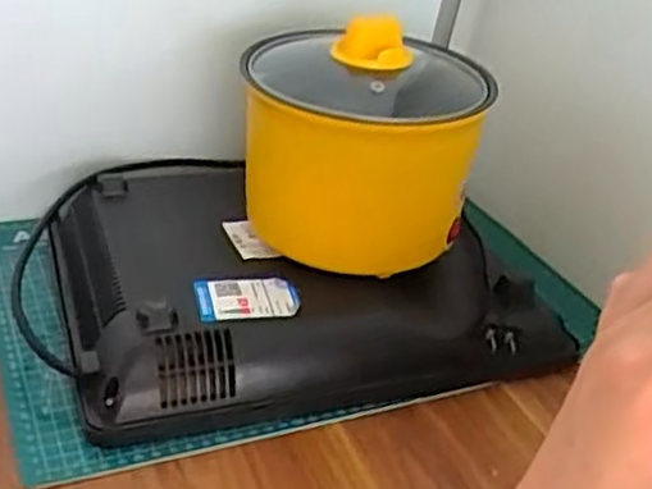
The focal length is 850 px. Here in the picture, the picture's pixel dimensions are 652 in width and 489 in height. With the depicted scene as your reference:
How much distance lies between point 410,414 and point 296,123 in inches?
7.93

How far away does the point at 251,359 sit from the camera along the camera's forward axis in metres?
0.55

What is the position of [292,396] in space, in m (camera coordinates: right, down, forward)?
(-0.021, 0.097, 0.542)

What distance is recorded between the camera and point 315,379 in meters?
0.55

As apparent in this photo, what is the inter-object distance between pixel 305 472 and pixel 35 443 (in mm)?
161

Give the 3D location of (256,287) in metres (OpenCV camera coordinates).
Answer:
(-0.046, 0.029, 0.565)

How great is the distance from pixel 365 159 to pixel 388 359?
0.14m

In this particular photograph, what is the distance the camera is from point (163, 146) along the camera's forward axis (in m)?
0.72

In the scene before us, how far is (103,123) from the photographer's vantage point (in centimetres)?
66.8

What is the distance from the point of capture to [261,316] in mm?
544

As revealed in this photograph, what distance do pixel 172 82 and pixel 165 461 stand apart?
296 millimetres

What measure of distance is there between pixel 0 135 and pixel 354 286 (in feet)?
1.00

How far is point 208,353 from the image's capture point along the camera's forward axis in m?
0.52

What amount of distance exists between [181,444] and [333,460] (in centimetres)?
9.3

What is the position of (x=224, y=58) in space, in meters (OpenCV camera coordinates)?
(-0.077, -0.142, 0.646)

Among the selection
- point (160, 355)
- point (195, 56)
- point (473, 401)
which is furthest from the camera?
point (195, 56)

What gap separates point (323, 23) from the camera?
2.154 ft

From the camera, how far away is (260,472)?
50.9 cm

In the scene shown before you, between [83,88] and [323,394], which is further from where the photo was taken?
[83,88]

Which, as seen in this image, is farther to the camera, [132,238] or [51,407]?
[132,238]

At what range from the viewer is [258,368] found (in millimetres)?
545

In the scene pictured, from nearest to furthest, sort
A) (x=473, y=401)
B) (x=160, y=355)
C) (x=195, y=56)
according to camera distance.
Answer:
(x=160, y=355)
(x=473, y=401)
(x=195, y=56)
